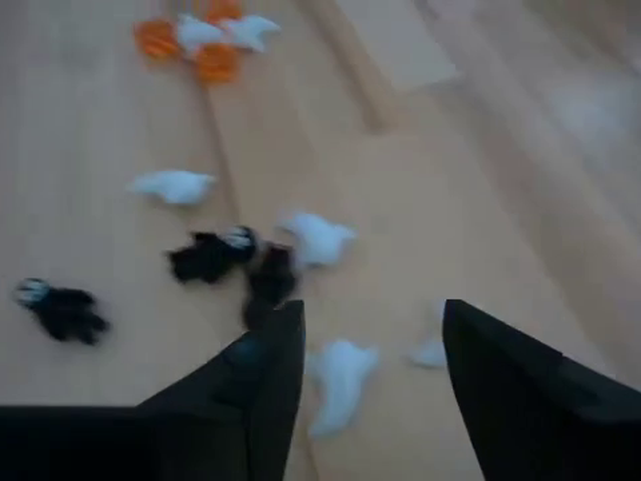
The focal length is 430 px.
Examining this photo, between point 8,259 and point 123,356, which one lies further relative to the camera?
point 8,259

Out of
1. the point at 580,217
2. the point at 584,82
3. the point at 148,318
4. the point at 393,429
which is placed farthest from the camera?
the point at 584,82

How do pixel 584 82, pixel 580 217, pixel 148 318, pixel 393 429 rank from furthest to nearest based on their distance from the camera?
pixel 584 82 → pixel 580 217 → pixel 148 318 → pixel 393 429

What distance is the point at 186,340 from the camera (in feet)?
0.53

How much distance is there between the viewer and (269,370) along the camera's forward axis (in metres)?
0.07

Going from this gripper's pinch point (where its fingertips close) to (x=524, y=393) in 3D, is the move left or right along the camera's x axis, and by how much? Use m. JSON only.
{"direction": "right", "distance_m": 0.019}

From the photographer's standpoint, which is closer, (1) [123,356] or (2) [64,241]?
(1) [123,356]

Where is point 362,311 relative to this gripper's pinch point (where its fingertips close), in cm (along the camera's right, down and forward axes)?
(0.3, 0.8, 5.8)

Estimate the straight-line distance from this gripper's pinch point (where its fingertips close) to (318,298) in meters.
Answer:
0.06

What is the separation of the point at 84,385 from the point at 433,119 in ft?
0.63

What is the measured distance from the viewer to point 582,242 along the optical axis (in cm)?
18.1

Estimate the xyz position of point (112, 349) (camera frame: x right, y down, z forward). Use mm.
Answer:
(-76, 40, 161)

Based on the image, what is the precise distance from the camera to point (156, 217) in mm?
190

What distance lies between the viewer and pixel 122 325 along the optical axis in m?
0.17

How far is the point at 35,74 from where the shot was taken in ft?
0.79

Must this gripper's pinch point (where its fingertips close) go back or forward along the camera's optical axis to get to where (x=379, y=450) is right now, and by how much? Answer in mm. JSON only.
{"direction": "forward", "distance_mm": 33}

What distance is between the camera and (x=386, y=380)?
0.15 meters

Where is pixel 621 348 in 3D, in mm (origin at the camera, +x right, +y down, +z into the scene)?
(112, 40, 158)

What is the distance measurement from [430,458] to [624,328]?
0.09 m

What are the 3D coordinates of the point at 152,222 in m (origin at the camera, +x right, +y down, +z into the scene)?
(-0.072, -0.008, 0.189)

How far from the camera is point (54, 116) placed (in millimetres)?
223

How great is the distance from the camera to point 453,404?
0.488 ft

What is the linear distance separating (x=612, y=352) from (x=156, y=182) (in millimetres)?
196

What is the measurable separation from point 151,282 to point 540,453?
5.91 inches

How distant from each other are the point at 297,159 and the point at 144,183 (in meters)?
0.07

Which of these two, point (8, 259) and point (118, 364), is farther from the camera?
point (8, 259)
